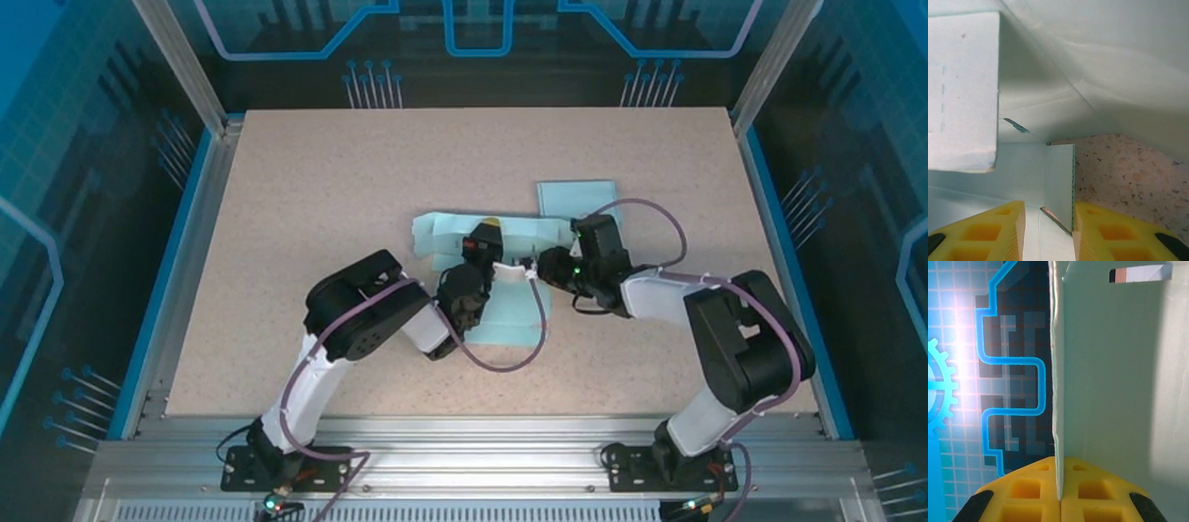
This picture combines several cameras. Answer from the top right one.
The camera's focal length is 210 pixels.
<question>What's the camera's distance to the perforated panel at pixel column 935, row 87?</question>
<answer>1.9 in.</answer>
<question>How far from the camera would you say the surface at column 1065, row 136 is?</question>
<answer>4.9 in.</answer>
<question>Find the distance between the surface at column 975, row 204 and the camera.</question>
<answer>6.5 in.</answer>
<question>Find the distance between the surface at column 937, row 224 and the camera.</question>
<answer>7.3 in.</answer>
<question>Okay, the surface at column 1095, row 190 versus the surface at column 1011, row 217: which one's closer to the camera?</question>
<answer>The surface at column 1011, row 217.</answer>
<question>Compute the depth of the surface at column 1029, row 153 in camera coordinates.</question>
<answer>5.7 in.</answer>
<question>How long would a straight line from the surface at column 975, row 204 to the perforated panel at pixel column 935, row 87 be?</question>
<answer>5.5 in.</answer>
